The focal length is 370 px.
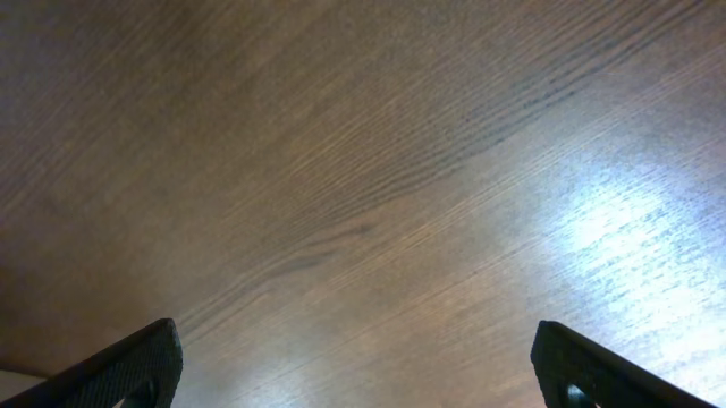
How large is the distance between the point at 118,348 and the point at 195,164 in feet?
0.700

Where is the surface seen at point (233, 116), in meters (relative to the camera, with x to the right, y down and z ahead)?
(-0.087, -0.059, 0.252)

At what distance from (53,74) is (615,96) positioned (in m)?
0.373

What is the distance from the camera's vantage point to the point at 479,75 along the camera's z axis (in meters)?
0.230

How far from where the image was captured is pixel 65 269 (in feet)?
1.016

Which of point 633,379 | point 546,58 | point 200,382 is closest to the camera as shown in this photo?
point 633,379

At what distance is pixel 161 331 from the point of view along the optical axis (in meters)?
0.086

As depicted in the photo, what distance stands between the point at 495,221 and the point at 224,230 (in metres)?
0.203

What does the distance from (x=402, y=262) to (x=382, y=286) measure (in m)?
0.026

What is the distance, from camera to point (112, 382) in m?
0.069

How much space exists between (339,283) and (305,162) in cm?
10.0

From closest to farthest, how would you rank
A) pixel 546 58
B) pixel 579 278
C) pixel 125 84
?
pixel 546 58 → pixel 125 84 → pixel 579 278

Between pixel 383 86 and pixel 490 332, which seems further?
pixel 490 332

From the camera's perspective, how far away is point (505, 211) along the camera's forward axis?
26.0 cm

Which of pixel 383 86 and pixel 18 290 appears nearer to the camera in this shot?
pixel 383 86

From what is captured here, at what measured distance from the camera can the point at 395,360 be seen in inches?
12.35

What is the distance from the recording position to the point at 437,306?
0.292m

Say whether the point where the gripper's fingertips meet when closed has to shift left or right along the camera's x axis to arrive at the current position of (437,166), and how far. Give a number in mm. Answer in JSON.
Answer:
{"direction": "right", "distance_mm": 53}

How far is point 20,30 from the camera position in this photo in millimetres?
244

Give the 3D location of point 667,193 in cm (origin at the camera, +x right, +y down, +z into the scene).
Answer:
(20.8, -0.6, 24.6)

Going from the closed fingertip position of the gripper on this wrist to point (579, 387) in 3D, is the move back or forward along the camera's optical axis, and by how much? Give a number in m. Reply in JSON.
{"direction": "back", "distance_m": 0.018}

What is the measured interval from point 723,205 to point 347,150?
25.6 cm

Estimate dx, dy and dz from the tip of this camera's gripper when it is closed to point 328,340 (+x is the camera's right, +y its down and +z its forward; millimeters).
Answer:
(-26, 83, 217)

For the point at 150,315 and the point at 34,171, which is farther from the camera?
the point at 150,315

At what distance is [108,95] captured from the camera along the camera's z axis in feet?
0.834

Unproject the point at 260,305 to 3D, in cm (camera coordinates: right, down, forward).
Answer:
(-8.3, 8.6, 30.5)

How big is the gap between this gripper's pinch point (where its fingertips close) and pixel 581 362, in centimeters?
5.0
